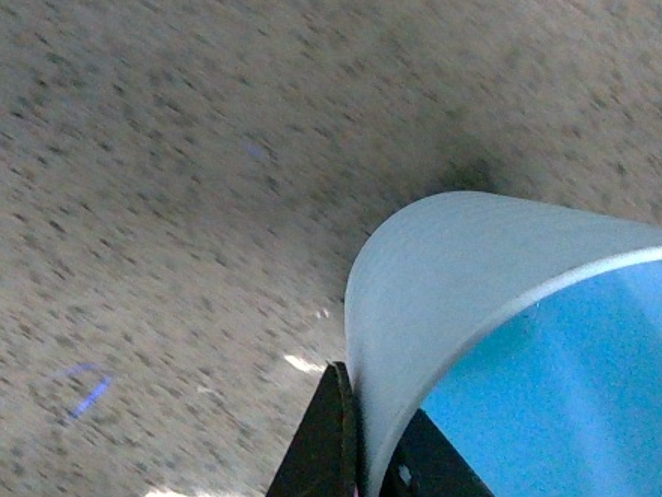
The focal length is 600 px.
> Estimate the distance from the camera to the spot at pixel x=319, y=472.
~7.2 cm
> how far away is the spot at pixel x=5, y=106 from the camera in this shot
~14.4 cm
> Please report the distance between the lens and the spot at pixel x=104, y=119.
~15.0 cm
> Is the spot at pixel x=452, y=160 more distant from the camera than 40 cm? Write 1 for yes and 0 for no.
0
